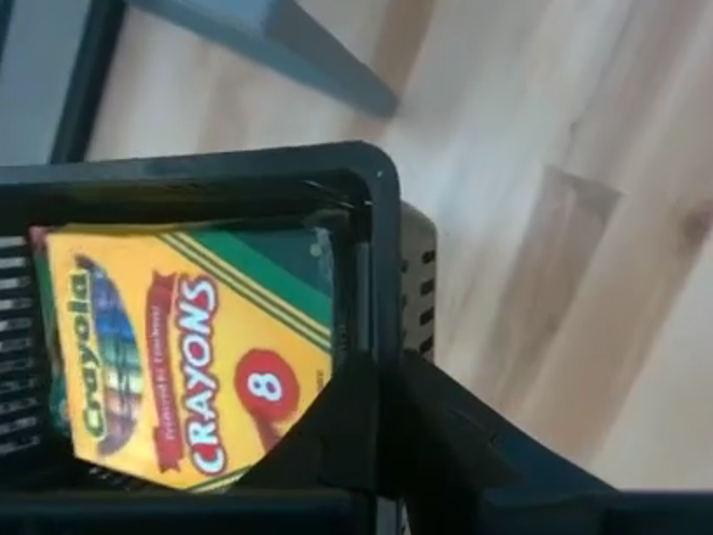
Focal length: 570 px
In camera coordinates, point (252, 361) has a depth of 5.1 inches.
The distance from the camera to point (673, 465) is 11.2 inches.
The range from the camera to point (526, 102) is 12.1 inches.
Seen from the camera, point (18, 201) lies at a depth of 6.5 inches.
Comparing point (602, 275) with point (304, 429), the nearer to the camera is point (304, 429).
